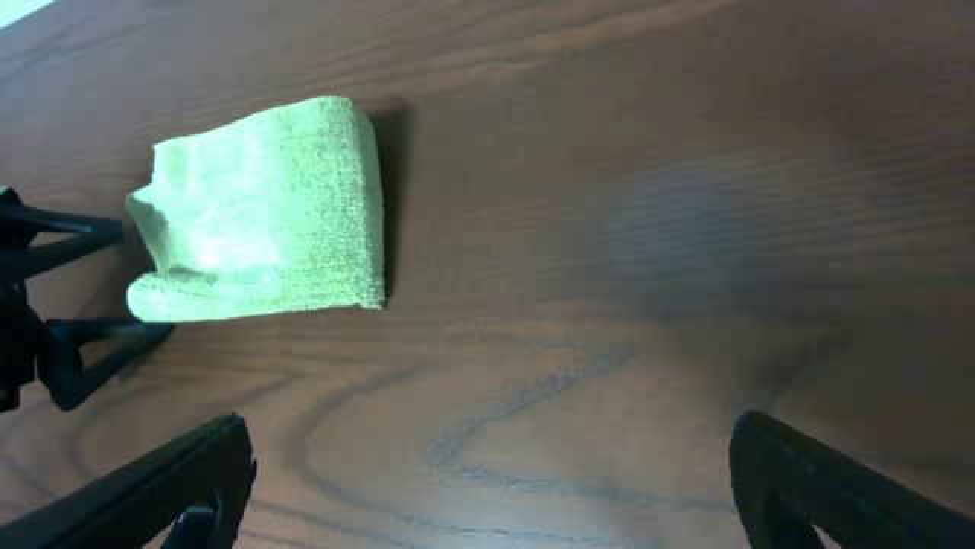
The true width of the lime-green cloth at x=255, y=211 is 12 cm.
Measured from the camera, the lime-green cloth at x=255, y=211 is 29 cm away.
